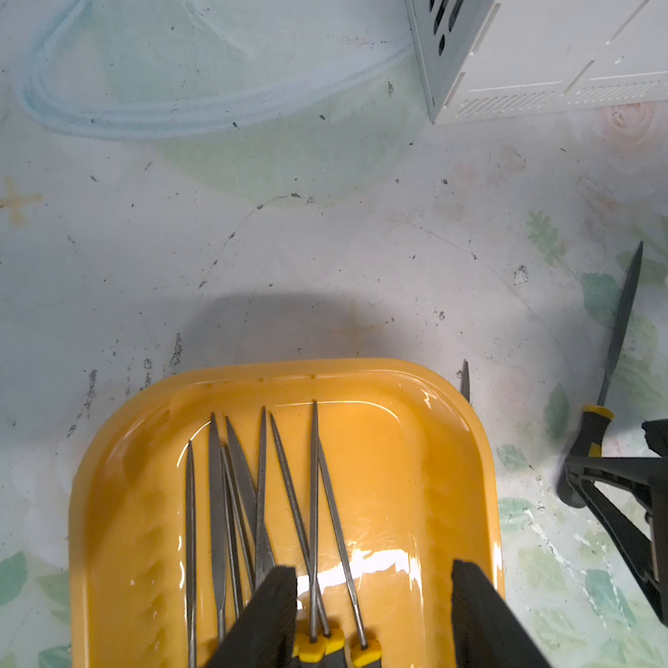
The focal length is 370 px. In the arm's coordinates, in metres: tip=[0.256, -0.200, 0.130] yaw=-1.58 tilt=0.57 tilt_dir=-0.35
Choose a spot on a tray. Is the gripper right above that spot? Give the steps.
Tray: pixel (405, 443)
Going straight down, the gripper lands at: (329, 468)
Gap right in the picture ≈ 0.044 m
Gap up in the picture ≈ 0.011 m
Picture right, in the arm's axes = (cos(yaw), sin(yaw)) = (cos(-1.58), sin(-1.58)) = (-0.009, -1.000)
Picture up, in the arm's axes = (-sin(yaw), cos(yaw)) = (1.000, -0.009)
Move = gap right · picture right + gap up · picture up = 0.044 · (-0.009, -1.000) + 0.011 · (1.000, -0.009) = (0.011, -0.044) m
Target = tip + move = (0.256, -0.200) + (0.011, -0.044) = (0.267, -0.244) m
Distance to move = √(0.011² + (-0.044)²) = 0.045 m
Lined up (within 0.02 m)? 0.045 ≥ 0.02, so no
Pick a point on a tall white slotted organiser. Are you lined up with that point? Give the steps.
Tall white slotted organiser: pixel (509, 57)
Going straight down, the gripper lands at: (329, 468)
Gap right in the picture ≈ 0.089 m
Gap up in the picture ≈ 0.203 m
Picture right, in the arm's axes = (cos(yaw), sin(yaw)) = (cos(-1.58), sin(-1.58)) = (-0.009, -1.000)
Picture up, in the arm's axes = (-sin(yaw), cos(yaw)) = (1.000, -0.009)
Move = gap right · picture right + gap up · picture up = 0.089 · (-0.009, -1.000) + 0.203 · (1.000, -0.009) = (0.202, -0.091) m
Target = tip + move = (0.256, -0.200) + (0.202, -0.091) = (0.458, -0.291) m
Distance to move = √(0.202² + (-0.091)²) = 0.222 m
Lined up (within 0.02 m)? 0.222 ≥ 0.02, so no
